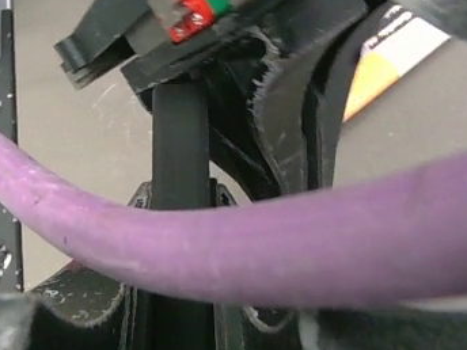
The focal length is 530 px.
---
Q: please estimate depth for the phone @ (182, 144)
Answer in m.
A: ~0.116 meters
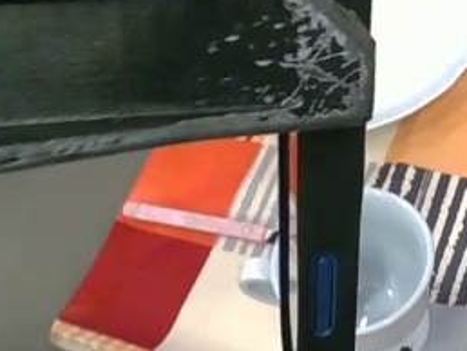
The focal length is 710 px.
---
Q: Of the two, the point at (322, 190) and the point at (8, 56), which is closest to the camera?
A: the point at (8, 56)
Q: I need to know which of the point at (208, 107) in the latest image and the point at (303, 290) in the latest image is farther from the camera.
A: the point at (303, 290) in the latest image
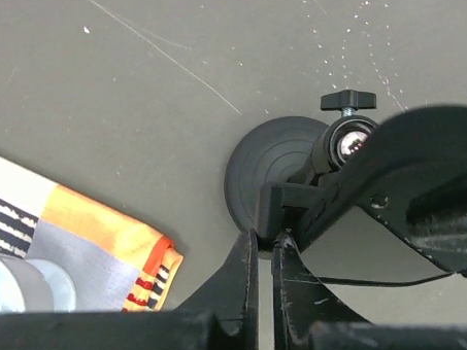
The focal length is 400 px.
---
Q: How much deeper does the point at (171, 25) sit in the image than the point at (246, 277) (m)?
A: ~0.263 meters
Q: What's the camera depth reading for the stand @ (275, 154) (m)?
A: ~0.323 meters
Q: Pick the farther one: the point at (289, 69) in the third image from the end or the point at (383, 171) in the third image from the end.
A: the point at (383, 171) in the third image from the end
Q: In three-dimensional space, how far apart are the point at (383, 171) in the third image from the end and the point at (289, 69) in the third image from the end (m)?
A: ~0.306 meters
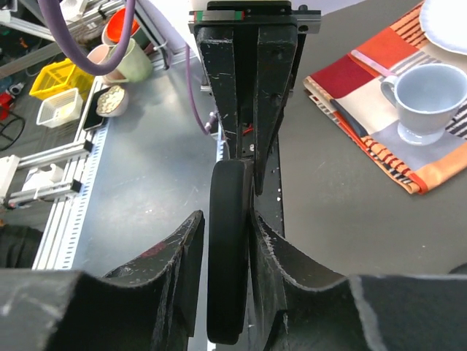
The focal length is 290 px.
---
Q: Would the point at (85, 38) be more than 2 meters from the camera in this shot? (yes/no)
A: no
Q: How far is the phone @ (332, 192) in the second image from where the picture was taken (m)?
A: ~0.125 meters
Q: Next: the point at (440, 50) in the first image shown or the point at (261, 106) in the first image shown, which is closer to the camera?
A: the point at (261, 106) in the first image shown
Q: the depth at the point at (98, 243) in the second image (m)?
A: ~0.549 meters
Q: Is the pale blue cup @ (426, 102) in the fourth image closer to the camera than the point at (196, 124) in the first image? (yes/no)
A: no
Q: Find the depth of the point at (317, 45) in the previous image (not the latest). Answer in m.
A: ~0.356 meters
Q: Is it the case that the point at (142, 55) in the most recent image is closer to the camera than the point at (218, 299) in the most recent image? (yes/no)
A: no
